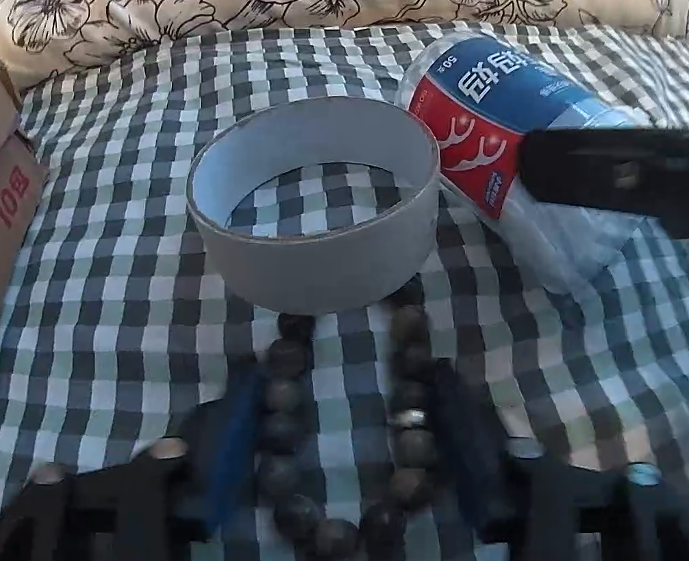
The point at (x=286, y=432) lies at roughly 106 mm from the camera.
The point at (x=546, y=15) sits 234 mm from the camera.
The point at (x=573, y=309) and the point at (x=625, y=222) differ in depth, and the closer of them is the point at (x=625, y=222).
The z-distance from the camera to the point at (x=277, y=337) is 127 mm.
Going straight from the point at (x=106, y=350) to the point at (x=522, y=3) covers 315 mm.
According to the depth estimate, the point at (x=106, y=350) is 123 mm from the camera.
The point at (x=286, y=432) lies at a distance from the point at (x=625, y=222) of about 116 mm.
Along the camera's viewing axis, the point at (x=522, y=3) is 228 mm out.
